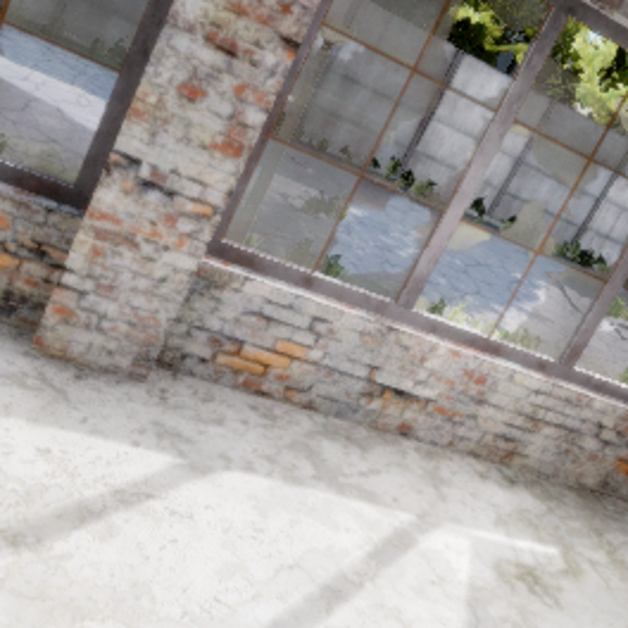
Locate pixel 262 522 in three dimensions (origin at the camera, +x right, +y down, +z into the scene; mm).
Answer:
(-206, 949, 3779)

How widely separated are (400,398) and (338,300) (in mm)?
775

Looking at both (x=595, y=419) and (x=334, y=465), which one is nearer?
(x=334, y=465)

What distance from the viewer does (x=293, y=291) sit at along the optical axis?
448 cm

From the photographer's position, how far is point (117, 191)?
386 cm

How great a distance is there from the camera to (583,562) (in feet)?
15.2

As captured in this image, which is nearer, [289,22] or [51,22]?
[289,22]

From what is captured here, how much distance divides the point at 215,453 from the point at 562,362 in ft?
7.99

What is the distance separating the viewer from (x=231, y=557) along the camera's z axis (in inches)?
138

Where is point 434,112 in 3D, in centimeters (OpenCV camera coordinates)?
(313, -520, 1886)

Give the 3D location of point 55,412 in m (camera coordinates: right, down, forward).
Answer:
(-1.17, 0.43, 3.87)

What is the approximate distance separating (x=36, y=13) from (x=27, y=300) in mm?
14921

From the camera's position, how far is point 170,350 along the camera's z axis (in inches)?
178

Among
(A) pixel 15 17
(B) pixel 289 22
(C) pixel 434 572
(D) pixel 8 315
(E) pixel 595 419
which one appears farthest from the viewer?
(A) pixel 15 17

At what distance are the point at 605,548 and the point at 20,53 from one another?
1330 centimetres

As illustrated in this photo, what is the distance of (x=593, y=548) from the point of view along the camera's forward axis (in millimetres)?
4817

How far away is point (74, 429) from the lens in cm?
382

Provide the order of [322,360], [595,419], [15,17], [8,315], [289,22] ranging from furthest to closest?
[15,17], [595,419], [322,360], [8,315], [289,22]

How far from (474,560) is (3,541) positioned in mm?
2322

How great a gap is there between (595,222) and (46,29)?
14911 millimetres

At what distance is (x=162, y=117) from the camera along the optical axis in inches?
146

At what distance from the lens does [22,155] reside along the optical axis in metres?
9.94
